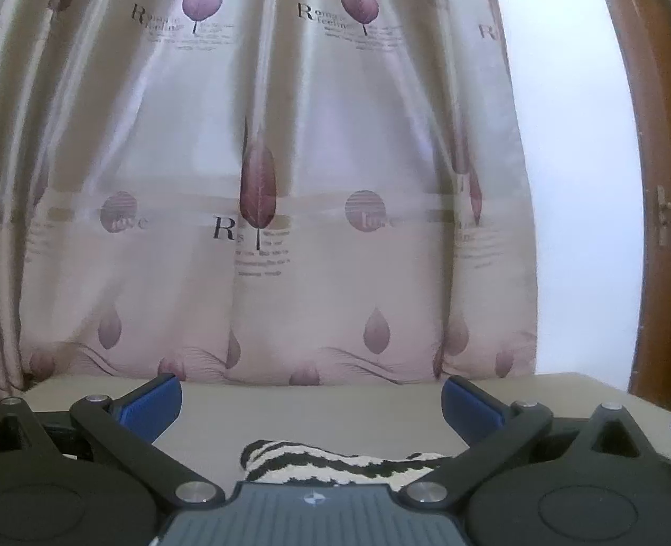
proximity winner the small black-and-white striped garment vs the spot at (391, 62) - the small black-and-white striped garment
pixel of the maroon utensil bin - not in the image
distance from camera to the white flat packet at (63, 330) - not in this picture
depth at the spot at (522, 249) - 761 millimeters
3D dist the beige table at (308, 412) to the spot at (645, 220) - 1031 millimeters
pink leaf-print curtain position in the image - (266, 169)
